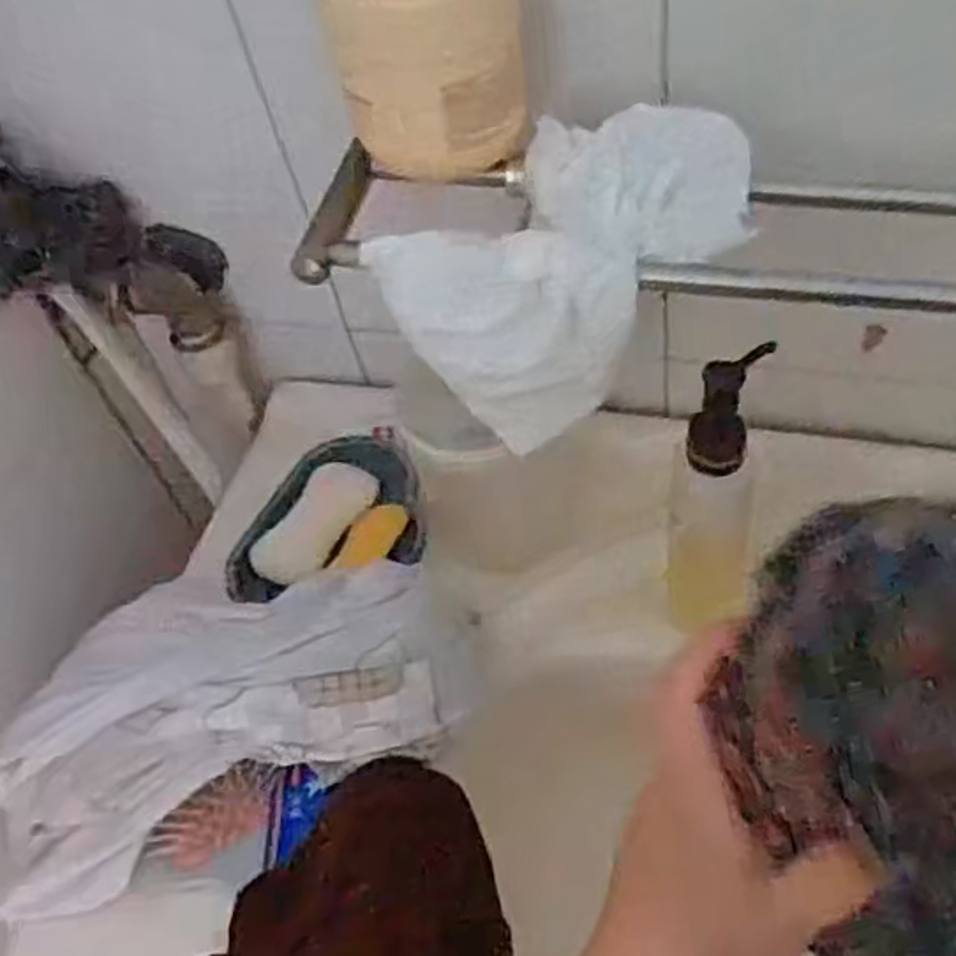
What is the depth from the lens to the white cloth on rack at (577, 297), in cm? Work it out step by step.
Edge pixels: (417, 358), (745, 135)
Real size across the line of sight: about 17.2 cm
Apparent size = sqrt((745 - 417)^2 + (358 - 135)^2) = 397 px
Focal length: about 1030 px
Depth = focal length * real size / apparent size = 1030 * 17.2 / 397 = 44.6 cm
